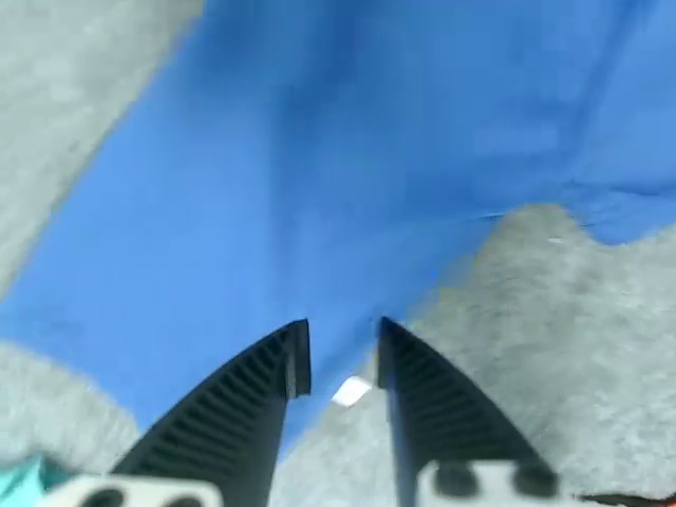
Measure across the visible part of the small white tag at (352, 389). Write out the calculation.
True size: about 1.8 cm
Edges: (338, 404), (363, 379)
Apparent size = sqrt((363 - 338)^2 + (404 - 379)^2) = 35 px
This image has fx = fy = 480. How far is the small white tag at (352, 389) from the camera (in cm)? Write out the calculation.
Depth = focal length * true size / apparent size = 480 * 1.8 / 35 = 24.7 cm
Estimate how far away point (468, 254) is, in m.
0.208
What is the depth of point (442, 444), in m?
0.085
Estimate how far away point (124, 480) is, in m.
0.075
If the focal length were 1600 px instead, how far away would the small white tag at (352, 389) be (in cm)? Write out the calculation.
Depth = focal length * true size / apparent size = 1600 * 1.8 / 35 = 82.3 cm
